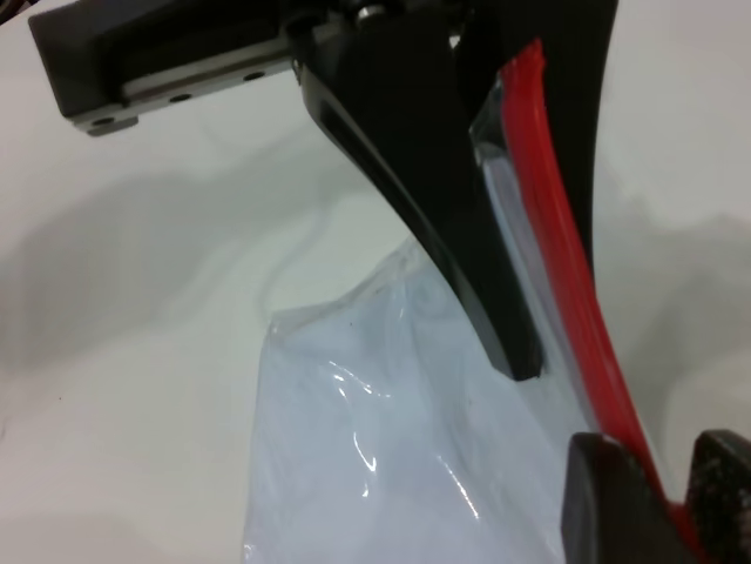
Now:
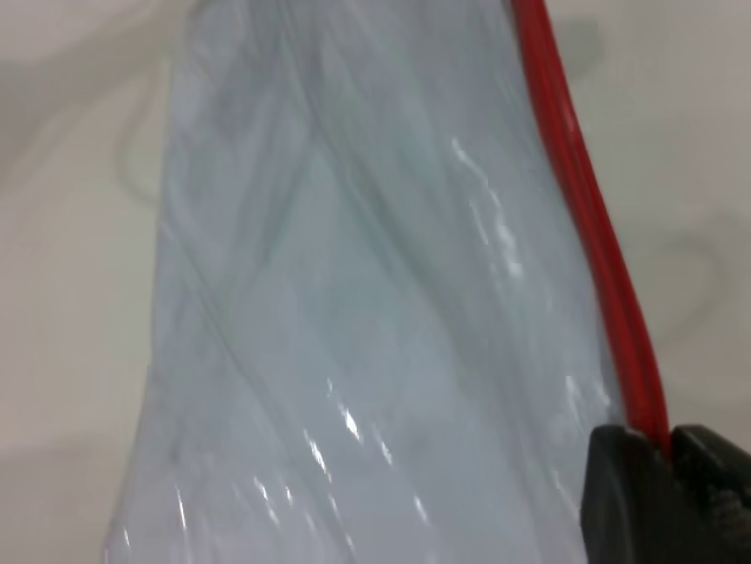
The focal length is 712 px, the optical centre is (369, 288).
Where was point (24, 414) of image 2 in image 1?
[215, 511]
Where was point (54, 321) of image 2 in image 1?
[241, 416]
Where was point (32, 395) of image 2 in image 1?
[222, 491]
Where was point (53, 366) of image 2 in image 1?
[242, 462]
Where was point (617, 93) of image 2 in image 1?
out of view
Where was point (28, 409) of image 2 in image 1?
[220, 506]
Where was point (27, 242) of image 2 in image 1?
[211, 334]
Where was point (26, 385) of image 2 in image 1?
[216, 481]
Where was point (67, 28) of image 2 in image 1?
[239, 121]
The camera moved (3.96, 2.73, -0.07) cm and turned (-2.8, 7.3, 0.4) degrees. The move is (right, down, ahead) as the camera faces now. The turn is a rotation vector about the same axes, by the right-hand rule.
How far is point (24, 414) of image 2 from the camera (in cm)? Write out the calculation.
In image 1: (215, 511)
Lens distortion: small
With the camera's turn undone = (215, 511) rotated by (2.8, -7.3, -0.4) degrees = (121, 482)
Disparity in x = 121 - 24 = 97 px
Pixels from centre = 121 - 369 = -248 px
Depth = (focal length * move right - pixels from centre * move ahead) / disparity = (712 * 3.96 - (-248) * (-0.07)) / 97 = (2819.52 - 17.36) / 97 = 2802.16 / 97 = 28.9 cm
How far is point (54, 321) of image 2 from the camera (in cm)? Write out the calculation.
In image 1: (241, 416)
Lens distortion: small
With the camera's turn undone = (241, 416) rotated by (2.8, -7.3, -0.4) degrees = (147, 385)
Disparity in x = 147 - 54 = 93 px
Pixels from centre = 147 - 369 = -222 px
Depth = (focal length * move right - pixels from centre * move ahead) / disparity = (712 * 3.96 - (-222) * (-0.07)) / 93 = (2819.52 - 15.54) / 93 = 2803.98 / 93 = 30.2 cm
